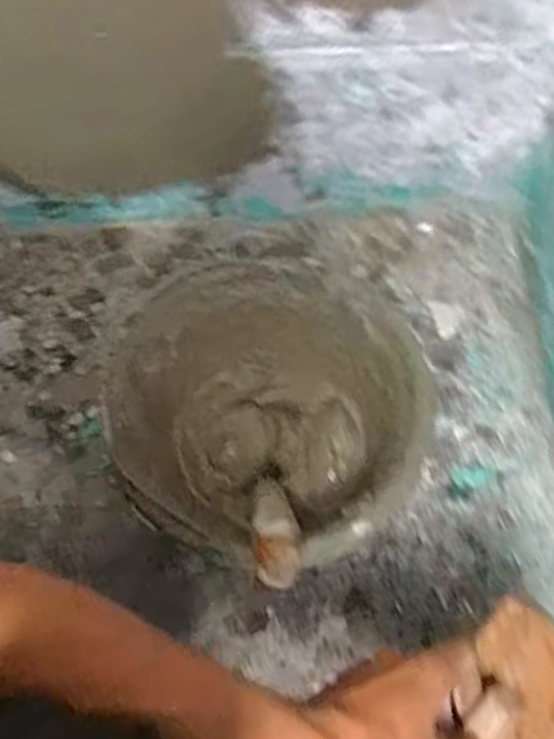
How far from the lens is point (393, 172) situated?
0.808m

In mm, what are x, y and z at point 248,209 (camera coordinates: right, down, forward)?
(-33, -193, 877)

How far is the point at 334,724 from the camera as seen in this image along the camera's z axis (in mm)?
405

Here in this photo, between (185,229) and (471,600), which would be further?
(185,229)

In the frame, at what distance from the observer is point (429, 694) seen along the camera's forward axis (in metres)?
0.447

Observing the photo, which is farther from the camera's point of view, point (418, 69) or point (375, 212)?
point (375, 212)

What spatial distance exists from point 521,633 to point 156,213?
23.76 inches

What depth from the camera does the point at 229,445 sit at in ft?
2.342

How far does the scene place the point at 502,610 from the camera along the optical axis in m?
0.525

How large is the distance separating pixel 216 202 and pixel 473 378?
36.1 centimetres

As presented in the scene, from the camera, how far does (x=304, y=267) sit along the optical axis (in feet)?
2.150

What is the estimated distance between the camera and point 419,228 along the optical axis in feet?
2.887

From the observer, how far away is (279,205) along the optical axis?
0.870 m

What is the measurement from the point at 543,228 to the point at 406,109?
190mm

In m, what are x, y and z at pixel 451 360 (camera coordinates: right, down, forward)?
(0.201, -0.011, 0.833)

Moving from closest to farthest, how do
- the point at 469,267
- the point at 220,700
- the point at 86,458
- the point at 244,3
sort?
1. the point at 220,700
2. the point at 244,3
3. the point at 86,458
4. the point at 469,267

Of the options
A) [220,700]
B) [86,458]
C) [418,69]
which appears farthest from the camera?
[86,458]

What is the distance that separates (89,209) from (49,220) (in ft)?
0.168

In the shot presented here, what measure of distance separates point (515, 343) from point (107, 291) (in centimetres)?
47.5

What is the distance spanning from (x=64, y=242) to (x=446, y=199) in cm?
45.6

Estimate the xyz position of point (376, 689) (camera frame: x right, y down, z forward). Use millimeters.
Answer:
(60, 192, 439)

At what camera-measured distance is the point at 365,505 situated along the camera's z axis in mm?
576

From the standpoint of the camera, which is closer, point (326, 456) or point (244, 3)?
point (244, 3)
